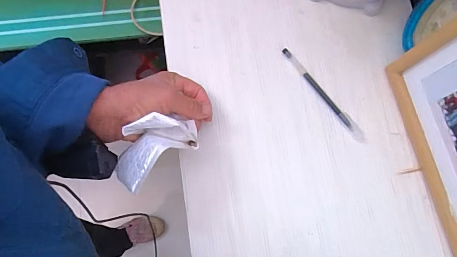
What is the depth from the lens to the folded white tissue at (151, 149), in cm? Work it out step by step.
Edge pixels: (116, 175), (194, 120)
Physical size across the line of sight ≈ 9.7 cm
Size in the image = √((194 − 116)² + (175 − 120)²) = 95 px
Focal length ≈ 340 px
Depth = focal length × physical size / size in the image = 340 × 9.7 / 95 = 34.7 cm
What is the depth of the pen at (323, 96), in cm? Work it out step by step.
Edge pixels: (284, 48), (364, 142)
Physical size across the line of sight ≈ 15.1 cm
Size in the image = √((364 − 284)² + (142 − 48)²) = 123 px
Depth = focal length × physical size / size in the image = 340 × 15.1 / 123 = 41.7 cm
